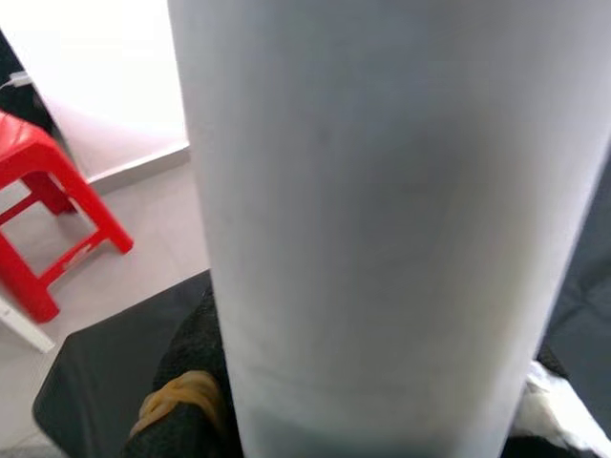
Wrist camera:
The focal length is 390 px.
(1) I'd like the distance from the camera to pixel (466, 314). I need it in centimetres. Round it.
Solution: 5 cm.
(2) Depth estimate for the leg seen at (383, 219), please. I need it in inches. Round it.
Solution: 2 in.
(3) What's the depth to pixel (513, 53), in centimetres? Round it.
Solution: 4 cm.
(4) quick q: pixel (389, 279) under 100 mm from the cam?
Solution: Yes.
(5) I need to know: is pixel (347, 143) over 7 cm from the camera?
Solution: No.
